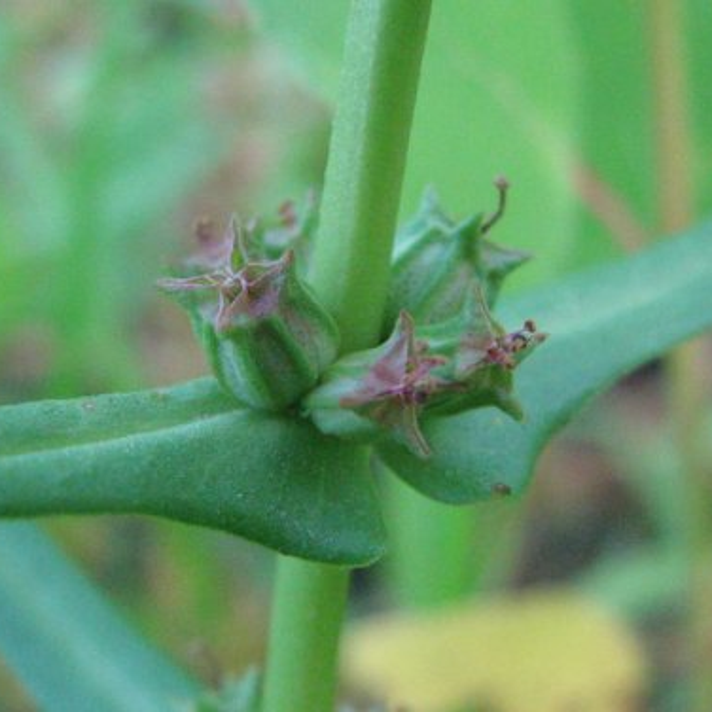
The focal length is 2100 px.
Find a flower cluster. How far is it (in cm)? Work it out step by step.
Position in the image: (305, 339)
Opposite edges: (158, 283), (540, 339)
Size in pixels = √((540 - 158)² + (339 - 283)²) = 386 px
Actual size ≈ 1.2 cm
Depth = focal length · actual size / size in pixels = 2100 · 1.2 / 386 = 6.5 cm
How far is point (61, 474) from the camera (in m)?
0.06
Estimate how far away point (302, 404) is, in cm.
6.7
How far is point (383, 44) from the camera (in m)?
0.06
